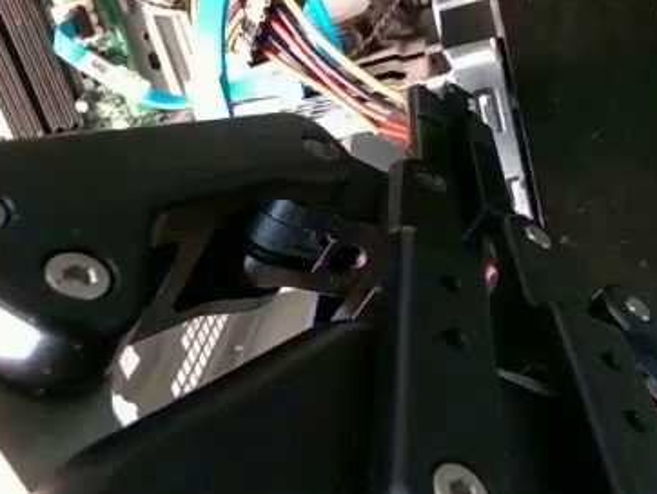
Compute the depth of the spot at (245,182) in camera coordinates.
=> 0.101 m
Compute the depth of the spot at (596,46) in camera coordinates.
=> 0.151 m
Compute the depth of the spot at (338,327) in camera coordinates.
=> 0.089 m
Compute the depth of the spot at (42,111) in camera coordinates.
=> 0.340 m
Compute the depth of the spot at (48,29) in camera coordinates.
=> 0.320 m
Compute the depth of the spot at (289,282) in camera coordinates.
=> 0.113 m
